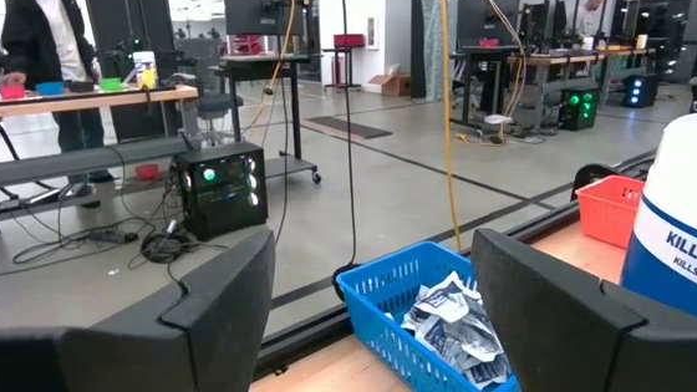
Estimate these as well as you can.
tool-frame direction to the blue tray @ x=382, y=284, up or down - down
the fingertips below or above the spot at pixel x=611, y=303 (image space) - above
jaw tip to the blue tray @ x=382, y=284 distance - 10.2 in
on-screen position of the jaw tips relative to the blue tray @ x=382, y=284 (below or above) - above
